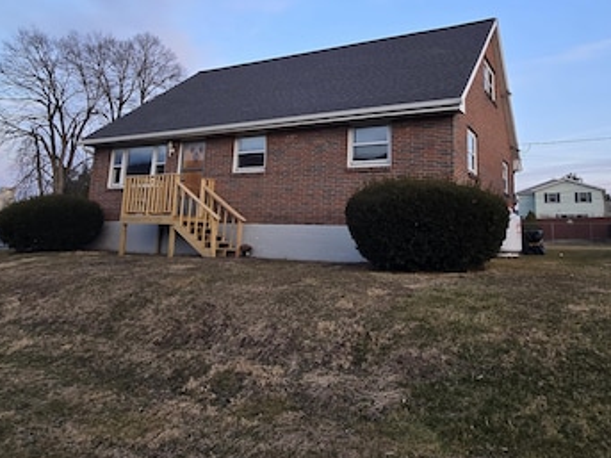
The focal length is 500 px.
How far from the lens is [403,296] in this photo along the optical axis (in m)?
7.57

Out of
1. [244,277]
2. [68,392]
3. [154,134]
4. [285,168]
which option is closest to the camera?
[68,392]

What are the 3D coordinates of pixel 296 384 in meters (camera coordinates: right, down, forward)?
(-0.06, 1.62, 5.79)

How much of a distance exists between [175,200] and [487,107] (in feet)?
33.6

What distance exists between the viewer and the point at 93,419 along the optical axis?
18.1 feet

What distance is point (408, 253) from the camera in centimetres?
982

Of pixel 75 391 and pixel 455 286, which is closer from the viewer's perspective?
pixel 75 391

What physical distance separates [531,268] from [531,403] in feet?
22.5

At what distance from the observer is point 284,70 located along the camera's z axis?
18610 millimetres

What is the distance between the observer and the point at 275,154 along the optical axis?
1476cm

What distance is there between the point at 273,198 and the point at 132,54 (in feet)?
106

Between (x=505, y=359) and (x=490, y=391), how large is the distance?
1.87 feet

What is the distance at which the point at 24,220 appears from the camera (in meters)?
17.5

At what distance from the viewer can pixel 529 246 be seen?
1963 centimetres

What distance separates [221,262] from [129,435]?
735cm

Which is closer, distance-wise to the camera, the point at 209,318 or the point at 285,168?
the point at 209,318

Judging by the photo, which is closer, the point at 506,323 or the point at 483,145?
the point at 506,323

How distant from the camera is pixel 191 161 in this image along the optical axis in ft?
55.2

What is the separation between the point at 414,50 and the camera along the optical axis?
1564cm

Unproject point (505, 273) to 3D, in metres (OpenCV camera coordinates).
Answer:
(3.87, 0.82, 9.55)

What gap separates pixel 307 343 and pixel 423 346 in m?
1.46

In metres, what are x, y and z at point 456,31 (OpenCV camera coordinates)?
(5.22, -6.80, 15.98)

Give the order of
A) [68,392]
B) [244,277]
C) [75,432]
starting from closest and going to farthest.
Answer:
[75,432]
[68,392]
[244,277]
